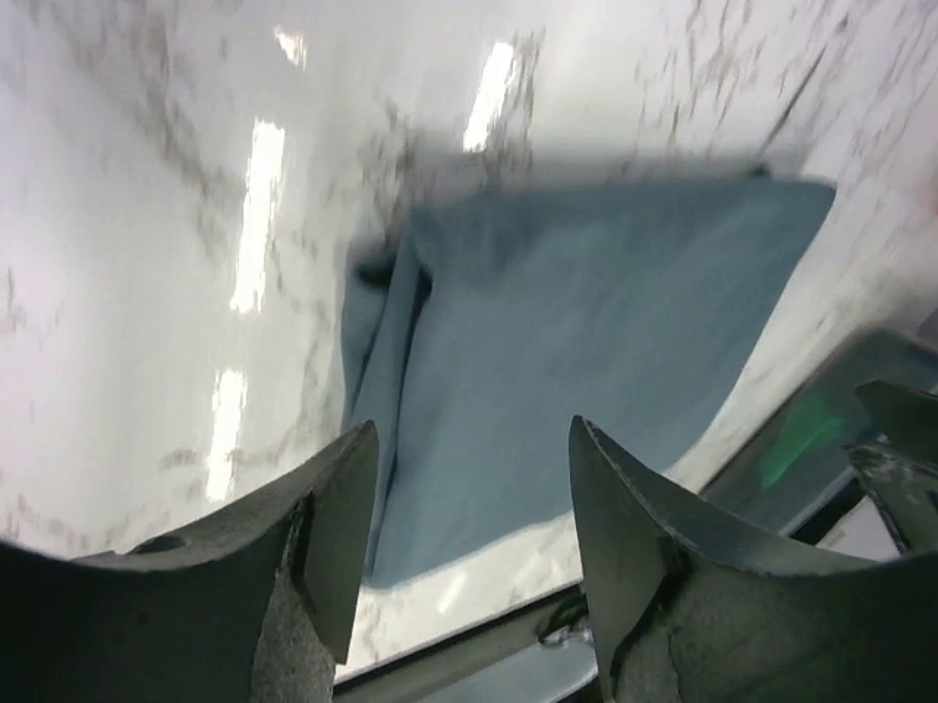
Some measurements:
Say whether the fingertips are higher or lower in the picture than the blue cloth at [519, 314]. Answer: lower
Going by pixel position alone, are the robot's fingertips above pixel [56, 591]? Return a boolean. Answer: true
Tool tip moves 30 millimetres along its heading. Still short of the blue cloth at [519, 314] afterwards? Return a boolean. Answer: true
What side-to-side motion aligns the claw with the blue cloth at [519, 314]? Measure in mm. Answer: right: 17
